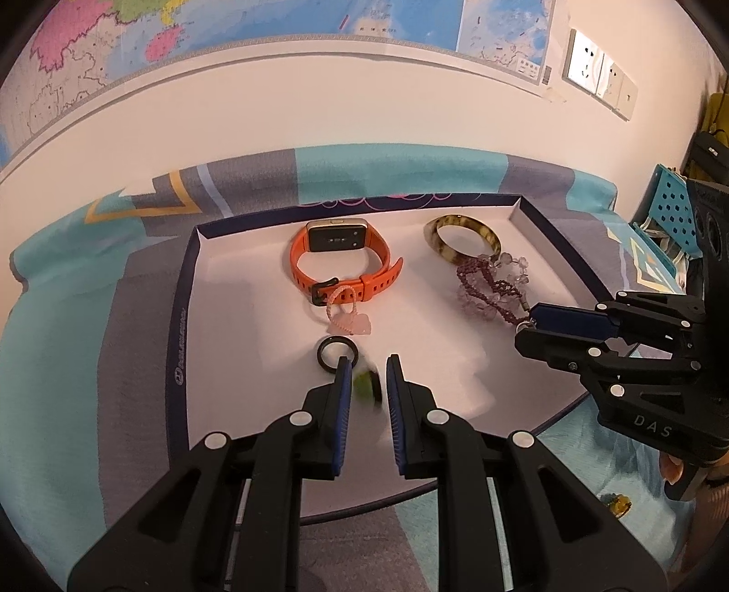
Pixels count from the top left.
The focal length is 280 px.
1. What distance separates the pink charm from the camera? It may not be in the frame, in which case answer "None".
16.2 cm
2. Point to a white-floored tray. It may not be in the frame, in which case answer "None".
(180, 342)
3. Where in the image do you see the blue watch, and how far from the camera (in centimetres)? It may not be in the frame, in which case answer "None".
None
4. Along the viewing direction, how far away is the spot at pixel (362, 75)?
20.1 cm
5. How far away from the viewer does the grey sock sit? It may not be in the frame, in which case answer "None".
None
